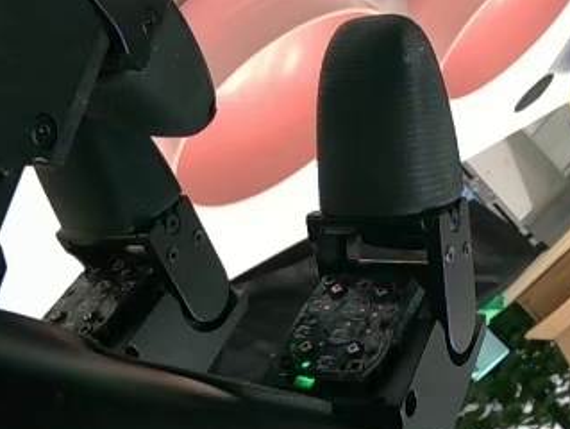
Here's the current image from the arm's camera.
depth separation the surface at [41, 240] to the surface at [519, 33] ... 74 mm
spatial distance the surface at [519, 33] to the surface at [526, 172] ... 1690 mm
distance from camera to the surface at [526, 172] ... 2049 mm
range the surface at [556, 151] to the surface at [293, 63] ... 1826 mm
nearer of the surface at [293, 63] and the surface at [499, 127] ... the surface at [293, 63]
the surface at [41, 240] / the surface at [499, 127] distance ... 559 mm
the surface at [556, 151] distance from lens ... 2017 mm
